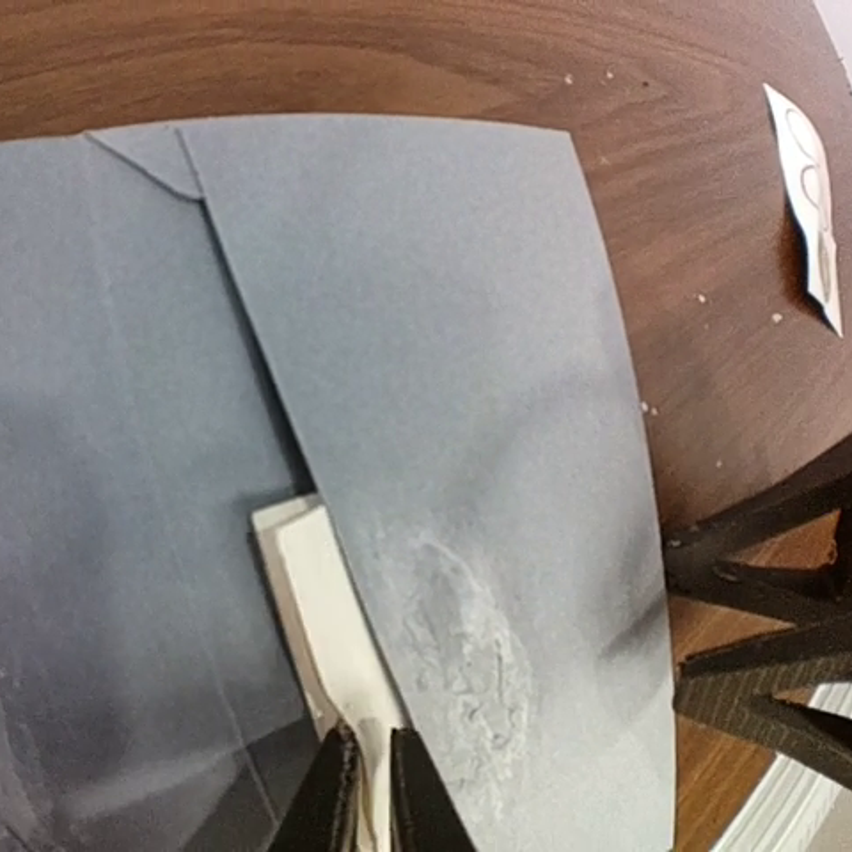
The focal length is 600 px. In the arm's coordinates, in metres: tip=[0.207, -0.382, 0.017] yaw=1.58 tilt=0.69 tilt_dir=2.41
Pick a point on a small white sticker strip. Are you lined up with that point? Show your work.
Small white sticker strip: pixel (813, 203)
Spot straight below the gripper: (362, 744)
Gap right in the image ≈ 0.227 m
Gap up in the image ≈ 0.171 m
Image right, in the arm's axes = (cos(yaw), sin(yaw)) = (cos(1.58), sin(1.58)) = (-0.009, 1.000)
Image up, in the arm's axes = (-sin(yaw), cos(yaw)) = (-1.000, -0.009)
Move = gap right · image right + gap up · image up = 0.227 · (-0.009, 1.000) + 0.171 · (-1.000, -0.009) = (-0.173, 0.225) m
Target = tip + move = (0.207, -0.382) + (-0.173, 0.225) = (0.034, -0.157) m
Distance to move = √((-0.173)² + 0.225²) = 0.284 m
Lined up (within 0.02 m)? 0.284 ≥ 0.02, so no
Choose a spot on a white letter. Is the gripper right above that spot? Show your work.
White letter: pixel (327, 613)
Spot straight below the gripper: (362, 744)
Gap right in the image ≈ -0.007 m
Gap up in the image ≈ 0.025 m
Image right, in the arm's axes = (cos(yaw), sin(yaw)) = (cos(1.58), sin(1.58)) = (-0.009, 1.000)
Image up, in the arm's axes = (-sin(yaw), cos(yaw)) = (-1.000, -0.009)
Move = gap right · image right + gap up · image up = -0.007 · (-0.009, 1.000) + 0.025 · (-1.000, -0.009) = (-0.025, -0.007) m
Target = tip + move = (0.207, -0.382) + (-0.025, -0.007) = (0.182, -0.389) m
Distance to move = √((-0.025)² + (-0.007)²) = 0.026 m
Lined up (within 0.02 m)? 0.026 ≥ 0.02, so no
